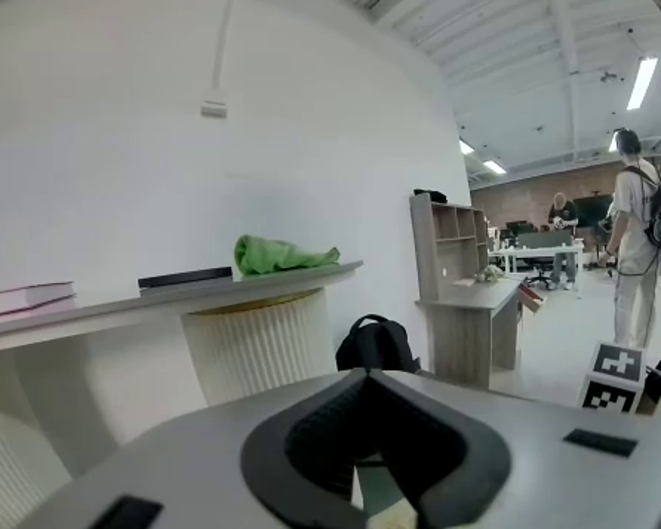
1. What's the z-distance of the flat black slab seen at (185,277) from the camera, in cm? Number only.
32.5
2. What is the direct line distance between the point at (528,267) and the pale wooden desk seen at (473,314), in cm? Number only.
390.2
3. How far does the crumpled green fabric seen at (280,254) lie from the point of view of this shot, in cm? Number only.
30.9
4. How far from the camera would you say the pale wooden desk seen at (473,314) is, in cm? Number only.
95.0
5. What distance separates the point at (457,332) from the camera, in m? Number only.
1.037
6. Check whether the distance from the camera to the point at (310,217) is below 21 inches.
No.
